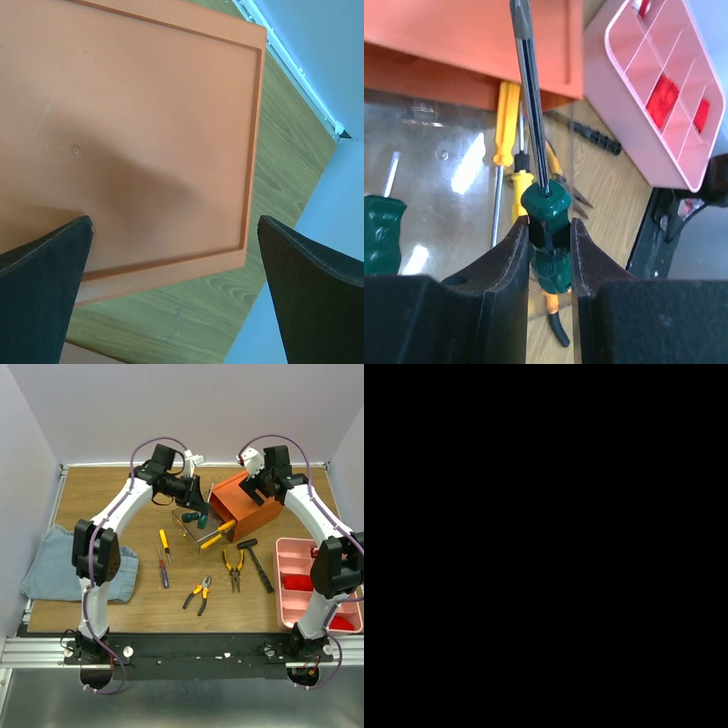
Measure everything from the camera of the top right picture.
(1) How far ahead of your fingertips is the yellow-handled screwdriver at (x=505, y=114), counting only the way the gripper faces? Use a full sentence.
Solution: In the gripper's forward direction, the gap from the tips to the yellow-handled screwdriver at (x=505, y=114) measures 11.6 centimeters.
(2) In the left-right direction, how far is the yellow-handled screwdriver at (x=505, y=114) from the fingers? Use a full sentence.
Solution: The left/right displacement of the yellow-handled screwdriver at (x=505, y=114) relative to the tool tip is 4.2 centimeters left.
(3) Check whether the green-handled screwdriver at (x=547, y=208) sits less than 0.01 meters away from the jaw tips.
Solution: No
